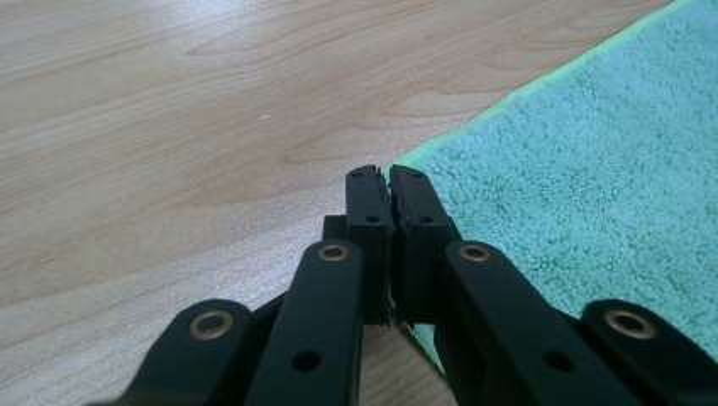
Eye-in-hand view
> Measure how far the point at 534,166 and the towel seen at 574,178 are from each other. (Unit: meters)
That's roughly 0.016 meters.
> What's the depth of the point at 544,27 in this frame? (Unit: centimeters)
16.4 centimeters.
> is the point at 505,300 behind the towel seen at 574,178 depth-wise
no
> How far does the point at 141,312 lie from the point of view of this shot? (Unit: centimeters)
9.3 centimeters or so.
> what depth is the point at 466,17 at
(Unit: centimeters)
Approximately 15.9 centimeters.
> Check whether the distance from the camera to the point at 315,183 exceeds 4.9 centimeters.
yes
